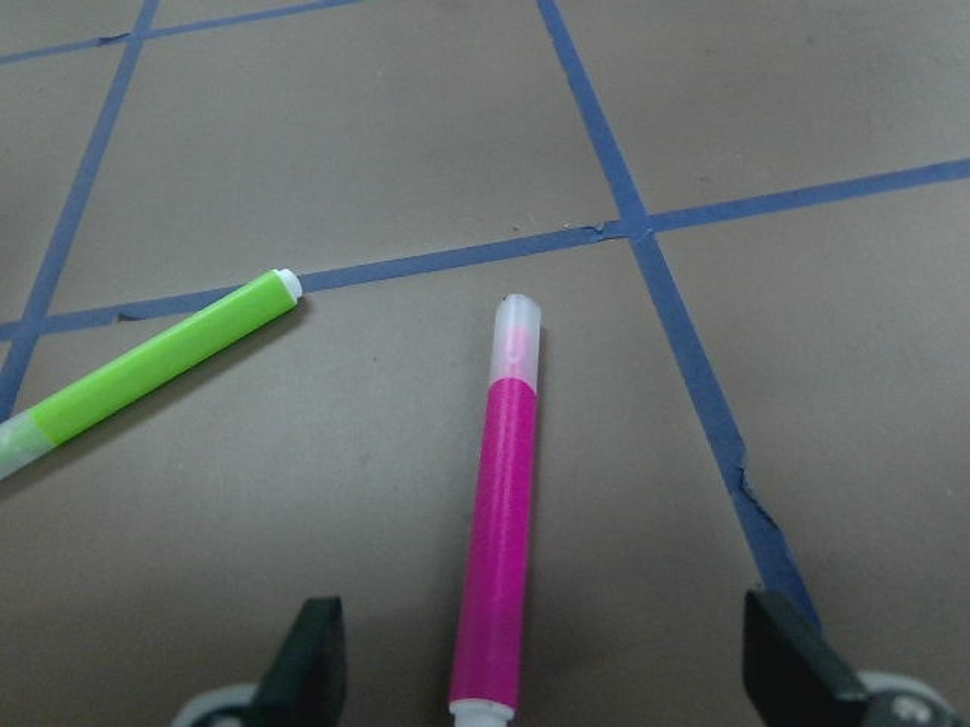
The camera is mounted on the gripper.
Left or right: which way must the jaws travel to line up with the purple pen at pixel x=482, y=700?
Left.
